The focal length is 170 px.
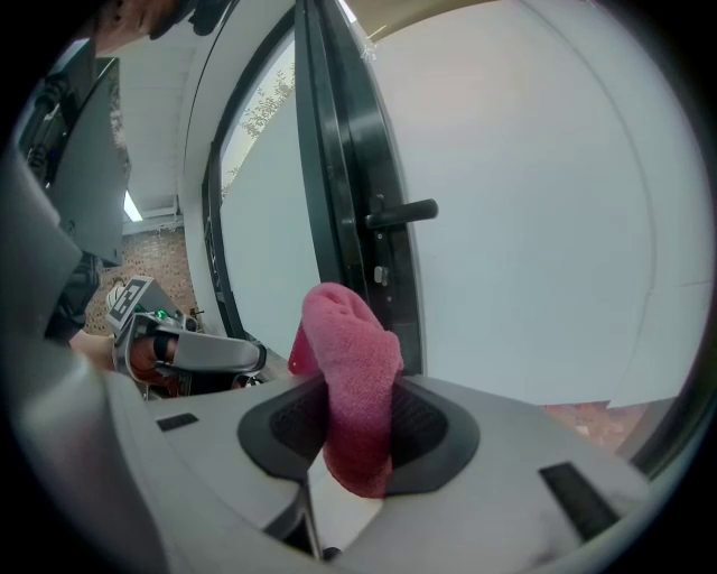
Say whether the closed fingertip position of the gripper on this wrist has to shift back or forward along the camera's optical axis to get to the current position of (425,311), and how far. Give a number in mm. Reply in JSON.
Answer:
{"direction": "forward", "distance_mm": 189}

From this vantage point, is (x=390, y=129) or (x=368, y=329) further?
(x=390, y=129)

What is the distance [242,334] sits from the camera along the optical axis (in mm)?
1457

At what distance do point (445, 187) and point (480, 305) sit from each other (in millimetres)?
195

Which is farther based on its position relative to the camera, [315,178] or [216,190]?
[216,190]

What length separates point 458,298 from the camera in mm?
257

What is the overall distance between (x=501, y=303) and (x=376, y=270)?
21.0 centimetres

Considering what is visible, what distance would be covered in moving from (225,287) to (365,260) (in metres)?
1.715

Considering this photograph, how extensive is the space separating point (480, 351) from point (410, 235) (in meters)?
0.236

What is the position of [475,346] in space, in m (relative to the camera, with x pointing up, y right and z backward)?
(-0.110, 0.200, -0.253)

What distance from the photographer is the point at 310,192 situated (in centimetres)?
31.4

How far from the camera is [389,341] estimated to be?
0.099 meters

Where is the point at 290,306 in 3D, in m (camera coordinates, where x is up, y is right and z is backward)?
(-0.093, -0.290, -0.663)

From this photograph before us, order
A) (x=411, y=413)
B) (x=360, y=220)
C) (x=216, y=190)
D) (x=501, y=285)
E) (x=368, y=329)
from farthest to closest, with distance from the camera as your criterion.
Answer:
(x=216, y=190) > (x=360, y=220) > (x=501, y=285) > (x=368, y=329) > (x=411, y=413)

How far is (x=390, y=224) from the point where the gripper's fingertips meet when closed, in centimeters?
22.0

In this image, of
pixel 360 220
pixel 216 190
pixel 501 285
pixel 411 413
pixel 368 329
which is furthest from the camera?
pixel 216 190

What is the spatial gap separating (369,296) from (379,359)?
21.5 centimetres

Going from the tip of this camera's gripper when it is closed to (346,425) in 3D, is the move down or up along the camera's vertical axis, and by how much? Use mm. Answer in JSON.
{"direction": "down", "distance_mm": 29}

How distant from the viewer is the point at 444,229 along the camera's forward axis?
24.5 centimetres

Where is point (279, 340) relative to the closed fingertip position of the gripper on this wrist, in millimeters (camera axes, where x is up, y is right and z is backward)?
(-253, -438, -738)

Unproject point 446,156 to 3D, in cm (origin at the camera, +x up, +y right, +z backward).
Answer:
(20.2, 13.5, -21.3)

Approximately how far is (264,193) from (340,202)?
22.62 inches

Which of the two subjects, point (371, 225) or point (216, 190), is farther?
point (216, 190)

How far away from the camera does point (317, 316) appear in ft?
0.330

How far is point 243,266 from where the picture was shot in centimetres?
99.2

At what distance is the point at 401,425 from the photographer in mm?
77

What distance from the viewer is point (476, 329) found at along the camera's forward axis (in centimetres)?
24.7
